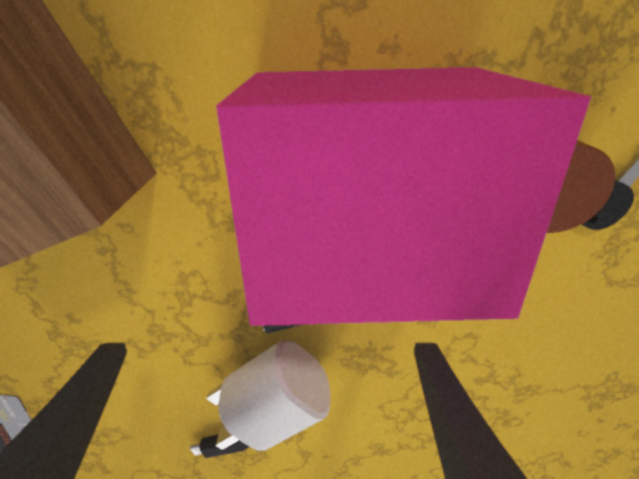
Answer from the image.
Would you say the spot at column 608, row 422 or the charger near column 271, row 397 is farther from the camera?
(1) the spot at column 608, row 422
(2) the charger near column 271, row 397
Answer: 1
Need depth of the block near column 56, row 139 from the camera.
(1) 1.3 inches
(2) 3.8 inches
(3) 2.2 inches
Answer: 2
What's the z-distance of the key near column 617, row 200 from the camera?
(1) 1.2 inches
(2) 2.6 inches
(3) 5.6 inches
Answer: 3
which one is more distant the spot at column 36, row 33 or the plug near column 211, row 449
(1) the plug near column 211, row 449
(2) the spot at column 36, row 33
Answer: 1
depth of the spot at column 335, row 321
(1) 10.6 inches
(2) 17.7 inches
(3) 6.4 inches
(4) 3.9 inches
Answer: 4
Determine whether the spot at column 551, row 352 is positioned farther from the camera than the spot at column 71, row 134.
(1) No
(2) Yes
Answer: 2
